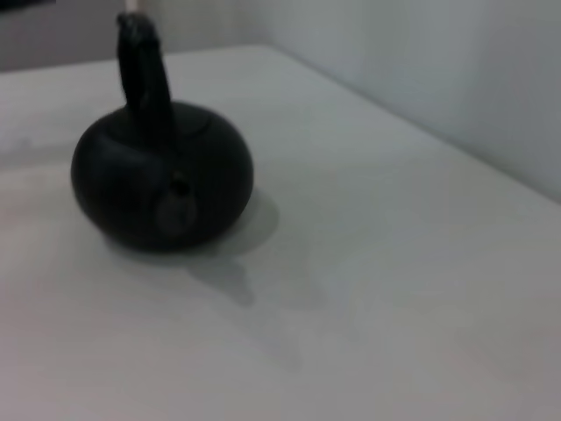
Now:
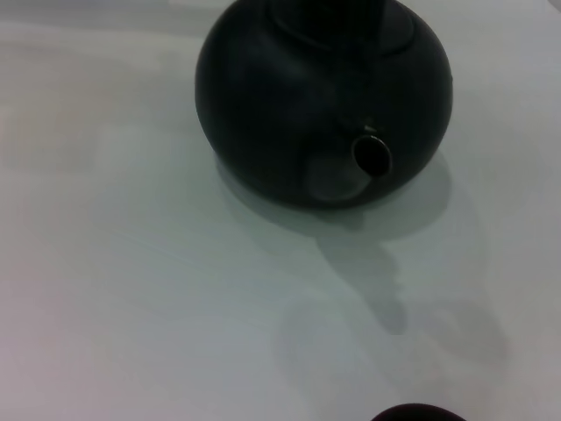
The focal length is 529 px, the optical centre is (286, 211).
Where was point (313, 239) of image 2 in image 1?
[184, 269]
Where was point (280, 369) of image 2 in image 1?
[170, 348]
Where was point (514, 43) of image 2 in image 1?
[316, 116]
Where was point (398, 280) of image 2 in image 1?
[247, 277]
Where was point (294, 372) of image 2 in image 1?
[181, 347]
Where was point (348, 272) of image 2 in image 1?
[211, 282]
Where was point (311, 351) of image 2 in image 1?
[191, 332]
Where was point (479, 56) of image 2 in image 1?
[291, 130]
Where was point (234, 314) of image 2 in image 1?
[133, 327]
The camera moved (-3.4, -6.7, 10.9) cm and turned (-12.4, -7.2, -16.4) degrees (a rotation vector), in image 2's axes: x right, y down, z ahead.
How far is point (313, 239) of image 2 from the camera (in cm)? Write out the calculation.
Same point in image 1: (184, 269)
Lens distortion: small
With the camera's turn undone = (184, 269) rotated by (12.4, 7.2, 16.4) degrees = (255, 134)
Disparity in y = 134 - 239 = -105 px
Pixels from centre = 134 - 211 = -77 px
Depth = (focal length * move down - pixels from centre * move ahead) / disparity = (529 * (-6.7) - (-77) * 10.9) / (-105) = (-3544.3 - (-839.3)) / (-105) = -2705 / (-105) = 25.8 cm
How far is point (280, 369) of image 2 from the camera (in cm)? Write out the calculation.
Same point in image 1: (170, 348)
Lens distortion: small
With the camera's turn undone = (170, 348) rotated by (12.4, 7.2, 16.4) degrees = (223, 203)
Disparity in y = 203 - 369 = -166 px
Pixels from centre = 203 - 211 = -8 px
Depth = (focal length * move down - pixels from centre * move ahead) / disparity = (529 * (-6.7) - (-8) * 10.9) / (-166) = (-3544.3 - (-87.2)) / (-166) = -3457.1 / (-166) = 20.8 cm
